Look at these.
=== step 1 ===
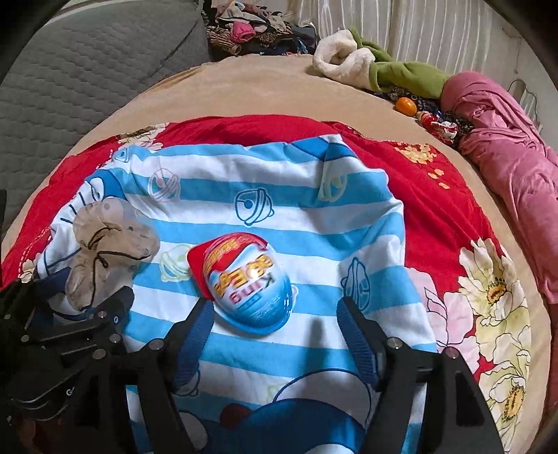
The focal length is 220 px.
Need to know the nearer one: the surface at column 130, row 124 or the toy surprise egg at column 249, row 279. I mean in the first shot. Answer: toy surprise egg at column 249, row 279
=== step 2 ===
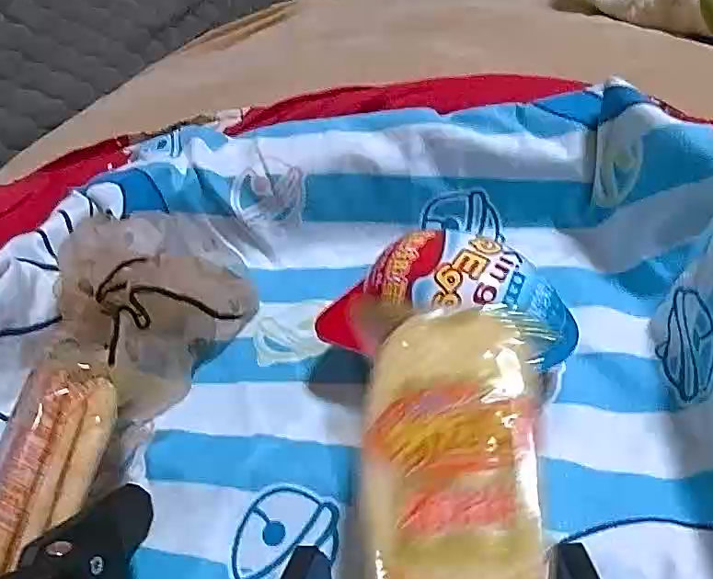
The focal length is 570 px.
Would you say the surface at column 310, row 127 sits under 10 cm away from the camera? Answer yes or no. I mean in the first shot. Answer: No
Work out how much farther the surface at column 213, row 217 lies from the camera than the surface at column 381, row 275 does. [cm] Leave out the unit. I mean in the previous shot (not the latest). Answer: 7.1
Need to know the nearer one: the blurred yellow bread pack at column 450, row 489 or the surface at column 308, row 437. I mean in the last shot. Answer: blurred yellow bread pack at column 450, row 489
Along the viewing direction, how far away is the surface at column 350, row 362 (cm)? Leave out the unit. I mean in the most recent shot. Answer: 19.5
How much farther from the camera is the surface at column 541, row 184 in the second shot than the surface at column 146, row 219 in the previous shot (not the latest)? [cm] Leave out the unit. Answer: 5.0
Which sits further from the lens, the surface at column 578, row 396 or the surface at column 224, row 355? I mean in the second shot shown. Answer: surface at column 224, row 355
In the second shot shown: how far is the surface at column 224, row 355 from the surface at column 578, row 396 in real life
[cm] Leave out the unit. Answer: 13.1
